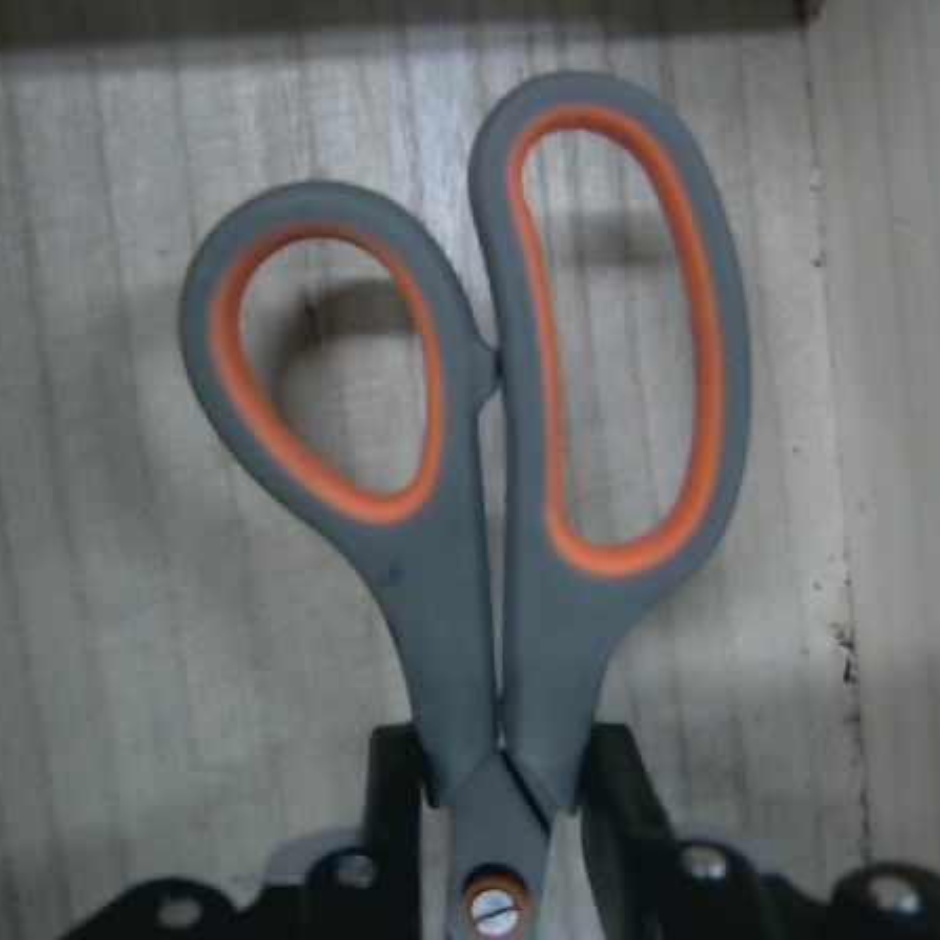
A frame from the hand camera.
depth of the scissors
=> 145 millimeters
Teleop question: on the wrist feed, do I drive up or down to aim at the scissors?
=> up
